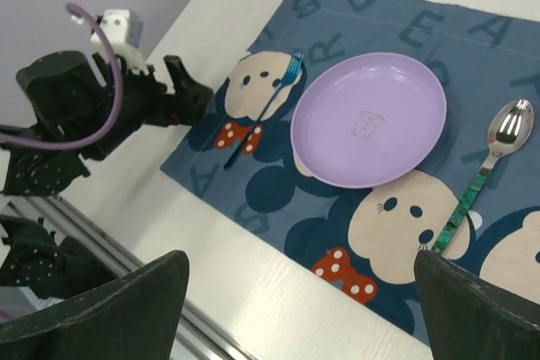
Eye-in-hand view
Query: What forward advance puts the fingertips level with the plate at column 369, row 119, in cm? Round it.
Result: It's 33 cm.
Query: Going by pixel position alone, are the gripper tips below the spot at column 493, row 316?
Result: No.
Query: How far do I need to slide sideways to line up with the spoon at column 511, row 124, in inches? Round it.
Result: Something like 9 in to the right.
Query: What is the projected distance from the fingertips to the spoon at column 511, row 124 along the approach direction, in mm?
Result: 249 mm more.
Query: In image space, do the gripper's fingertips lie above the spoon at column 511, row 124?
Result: No.
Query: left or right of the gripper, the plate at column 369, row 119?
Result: My answer: right.
